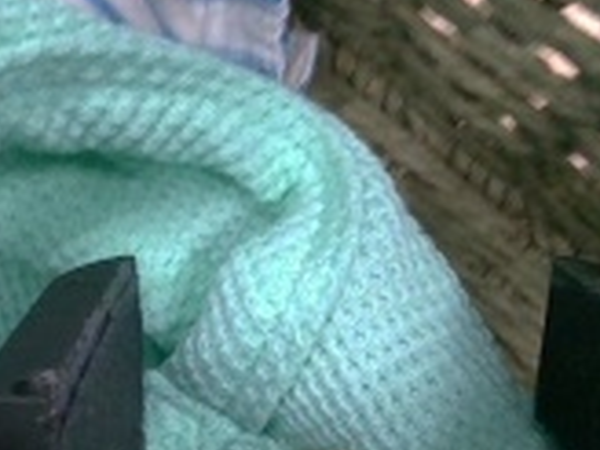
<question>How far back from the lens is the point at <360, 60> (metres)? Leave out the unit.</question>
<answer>0.137</answer>
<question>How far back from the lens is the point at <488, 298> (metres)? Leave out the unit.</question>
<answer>0.141</answer>
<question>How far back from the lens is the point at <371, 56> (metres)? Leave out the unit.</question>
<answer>0.134</answer>
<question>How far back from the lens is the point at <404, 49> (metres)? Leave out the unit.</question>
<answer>0.124</answer>
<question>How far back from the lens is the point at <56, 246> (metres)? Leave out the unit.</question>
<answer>0.102</answer>
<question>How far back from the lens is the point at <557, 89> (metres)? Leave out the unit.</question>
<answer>0.105</answer>
